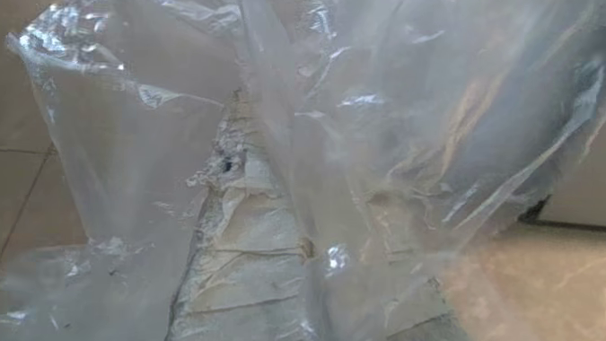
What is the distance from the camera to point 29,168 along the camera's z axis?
962 millimetres

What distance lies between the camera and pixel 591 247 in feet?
3.13

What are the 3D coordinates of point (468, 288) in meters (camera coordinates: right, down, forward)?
(0.233, 0.168, 0.885)

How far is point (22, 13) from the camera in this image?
49.53 inches

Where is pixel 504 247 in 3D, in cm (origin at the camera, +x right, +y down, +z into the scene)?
(30.1, 11.5, 93.7)

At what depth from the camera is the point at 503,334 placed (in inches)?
33.14

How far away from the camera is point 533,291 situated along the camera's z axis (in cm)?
89.2

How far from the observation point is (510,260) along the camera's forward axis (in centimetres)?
92.5

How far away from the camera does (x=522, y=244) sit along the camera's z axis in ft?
3.10

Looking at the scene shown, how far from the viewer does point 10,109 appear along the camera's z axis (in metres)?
1.05

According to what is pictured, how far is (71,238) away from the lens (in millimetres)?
875
